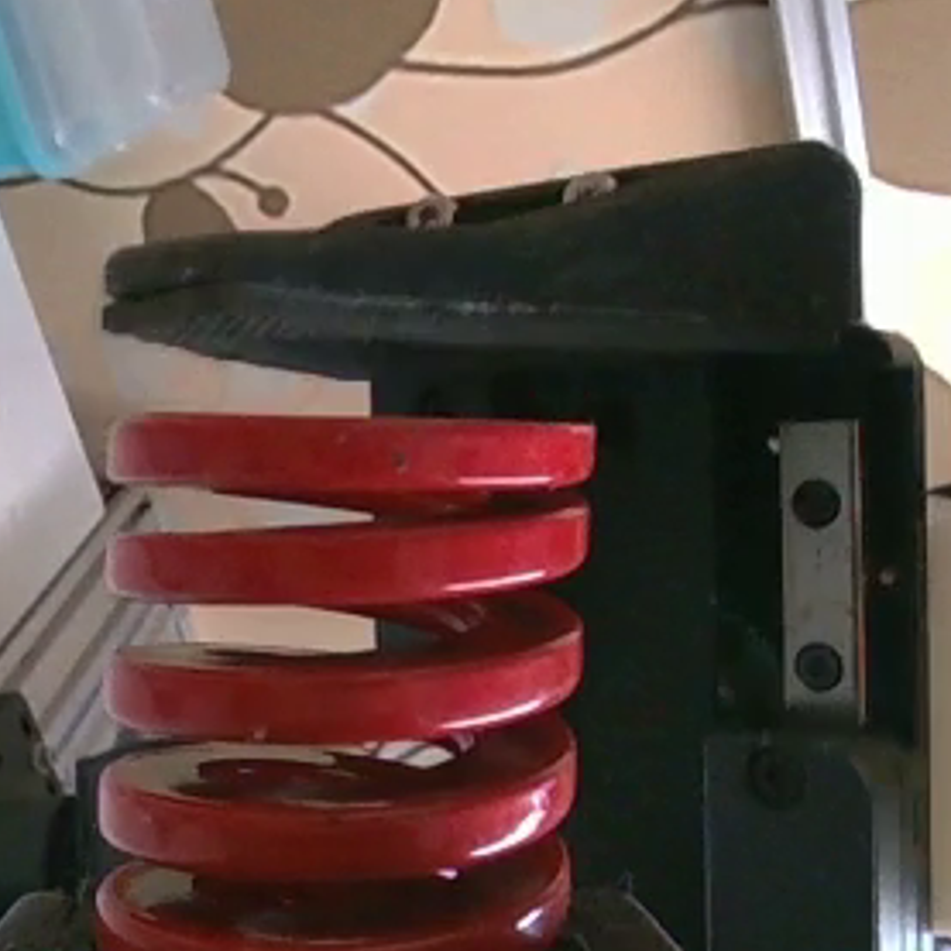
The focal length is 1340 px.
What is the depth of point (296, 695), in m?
0.082
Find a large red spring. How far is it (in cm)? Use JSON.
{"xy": [327, 935], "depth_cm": 8.0}
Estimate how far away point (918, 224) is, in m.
0.662
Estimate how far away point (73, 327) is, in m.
0.767
